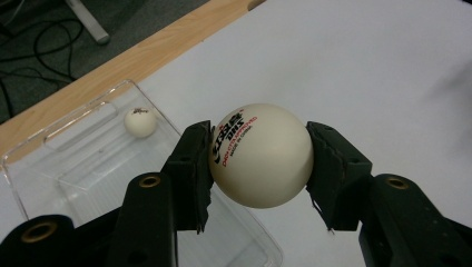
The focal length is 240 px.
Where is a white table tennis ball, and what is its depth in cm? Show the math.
Location: (139, 118)
Edges: (125, 122), (156, 122)
Size in the image = 156 - 125 = 31 px
Actual size ≈ 3.7 cm
Depth = focal length * actual size / size in the image = 240 * 3.7 / 31 = 28.6 cm
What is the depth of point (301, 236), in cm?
27.4
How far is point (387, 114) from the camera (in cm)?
33.9
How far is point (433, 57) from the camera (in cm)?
38.0
